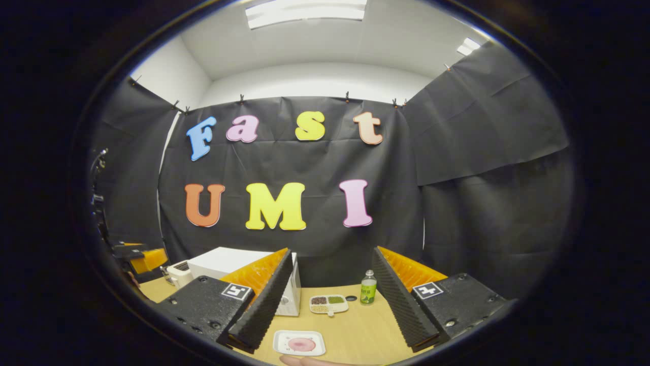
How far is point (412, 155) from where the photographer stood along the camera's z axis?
96.4 centimetres

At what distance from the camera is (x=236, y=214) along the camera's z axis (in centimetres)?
81.2

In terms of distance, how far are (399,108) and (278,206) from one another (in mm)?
1208

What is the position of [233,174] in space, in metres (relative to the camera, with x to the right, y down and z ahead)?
(-0.554, -0.083, 0.852)

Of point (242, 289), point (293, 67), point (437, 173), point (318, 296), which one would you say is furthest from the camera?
point (293, 67)

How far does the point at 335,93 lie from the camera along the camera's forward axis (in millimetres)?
1068

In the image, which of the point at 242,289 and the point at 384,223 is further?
the point at 384,223

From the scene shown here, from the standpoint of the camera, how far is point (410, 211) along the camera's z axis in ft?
2.90

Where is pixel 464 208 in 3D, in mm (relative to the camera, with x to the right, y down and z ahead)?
(661, 120, 566)

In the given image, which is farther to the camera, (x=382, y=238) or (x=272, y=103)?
(x=272, y=103)

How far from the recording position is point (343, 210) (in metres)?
0.87

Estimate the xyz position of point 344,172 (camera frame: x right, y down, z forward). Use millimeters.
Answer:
(100, -91, 931)

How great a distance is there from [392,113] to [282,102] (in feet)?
2.65

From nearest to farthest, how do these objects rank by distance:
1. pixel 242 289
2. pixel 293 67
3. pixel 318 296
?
pixel 242 289, pixel 318 296, pixel 293 67

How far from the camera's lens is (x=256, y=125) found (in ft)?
3.02

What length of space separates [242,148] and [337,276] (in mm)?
1030

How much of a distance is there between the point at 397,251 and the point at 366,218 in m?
0.31

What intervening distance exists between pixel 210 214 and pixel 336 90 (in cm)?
137.2

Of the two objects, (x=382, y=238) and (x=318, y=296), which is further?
(x=382, y=238)

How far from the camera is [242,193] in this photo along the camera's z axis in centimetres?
84.6

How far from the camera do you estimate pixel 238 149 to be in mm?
883

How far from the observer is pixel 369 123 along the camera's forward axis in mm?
1007

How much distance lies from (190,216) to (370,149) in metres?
1.24
